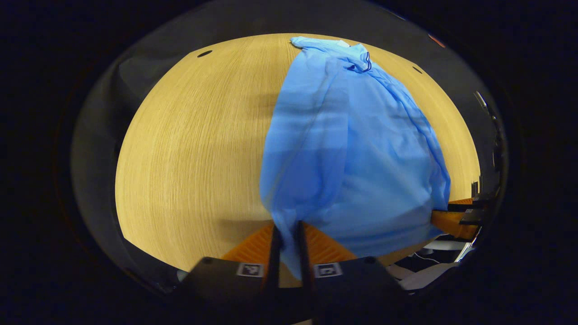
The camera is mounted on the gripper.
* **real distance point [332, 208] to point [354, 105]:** 0.158 meters
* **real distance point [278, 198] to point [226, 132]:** 0.118 meters
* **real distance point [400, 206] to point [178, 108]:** 0.401 meters
